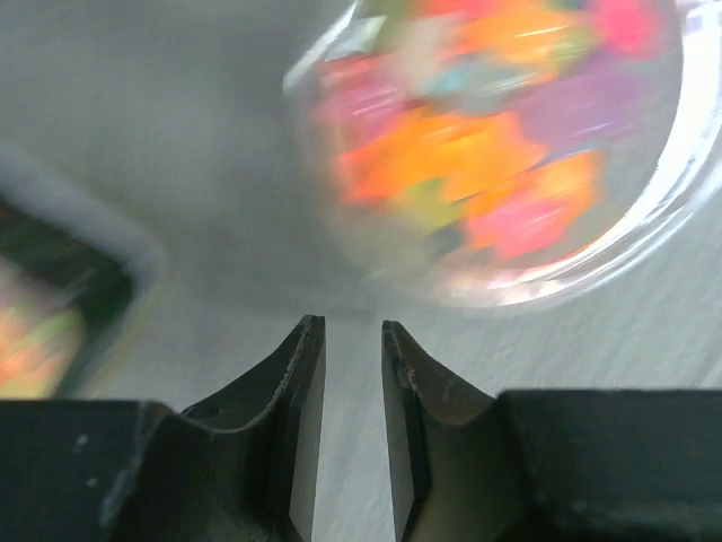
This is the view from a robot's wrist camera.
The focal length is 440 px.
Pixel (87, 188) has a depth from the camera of 15 cm.
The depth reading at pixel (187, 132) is 14 cm.
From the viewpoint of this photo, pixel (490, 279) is 16 cm away.
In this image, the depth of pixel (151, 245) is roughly 16 cm.
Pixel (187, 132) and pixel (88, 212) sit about 4 cm from each other.
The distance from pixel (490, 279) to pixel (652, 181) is 6 cm.
